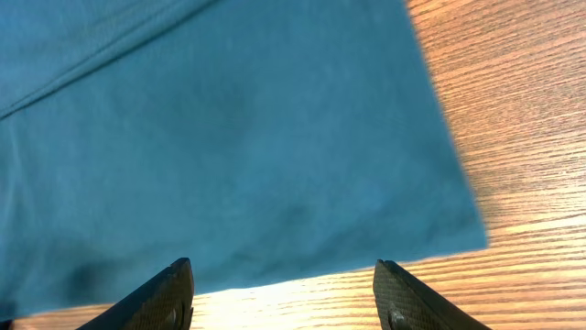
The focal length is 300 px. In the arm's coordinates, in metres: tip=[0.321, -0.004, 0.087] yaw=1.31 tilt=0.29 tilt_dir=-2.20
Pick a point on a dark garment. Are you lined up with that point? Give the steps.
Dark garment: at (224, 137)
Where the gripper would land: (334, 172)
Offset right in the picture ≈ -0.074 m
Offset up in the picture ≈ 0.018 m
Picture right, in the arm's axes = (cos(yaw), sin(yaw)) = (cos(1.31), sin(1.31)) = (0.258, 0.966)
Picture up, in the arm's axes = (-sin(yaw), cos(yaw)) = (-0.966, 0.258)
Move = offset right × picture right + offset up × picture up = -0.074 × (0.258, 0.966) + 0.018 × (-0.966, 0.258) = (-0.036, -0.067) m
New position = tip + move = (0.321, -0.004) + (-0.036, -0.067) = (0.285, -0.071) m
Length of the move = √((-0.036)² + (-0.067)²) = 0.076 m
Lined up (within 0.02 m)? 0.076 ≥ 0.02, so no
